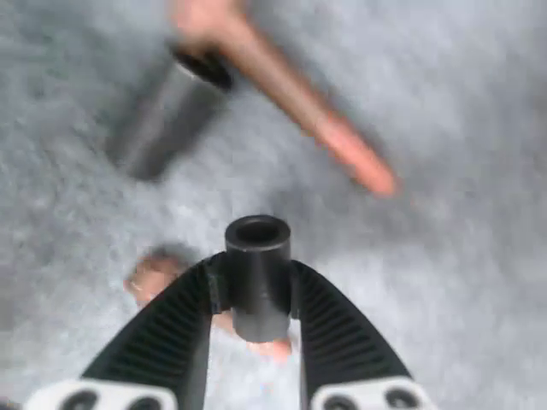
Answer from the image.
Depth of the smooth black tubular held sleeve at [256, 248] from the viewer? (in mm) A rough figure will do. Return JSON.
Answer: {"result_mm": 106}
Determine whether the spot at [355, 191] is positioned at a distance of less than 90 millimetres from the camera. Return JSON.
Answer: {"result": false}
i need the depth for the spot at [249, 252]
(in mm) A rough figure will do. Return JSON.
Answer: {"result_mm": 106}
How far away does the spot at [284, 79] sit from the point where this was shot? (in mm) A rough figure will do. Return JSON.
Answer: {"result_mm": 90}
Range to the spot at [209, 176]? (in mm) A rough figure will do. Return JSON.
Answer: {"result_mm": 118}
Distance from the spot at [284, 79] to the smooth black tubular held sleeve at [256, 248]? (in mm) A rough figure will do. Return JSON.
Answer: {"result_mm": 45}
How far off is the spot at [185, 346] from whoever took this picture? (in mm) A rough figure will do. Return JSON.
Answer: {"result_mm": 90}
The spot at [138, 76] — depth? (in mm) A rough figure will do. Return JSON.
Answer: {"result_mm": 101}
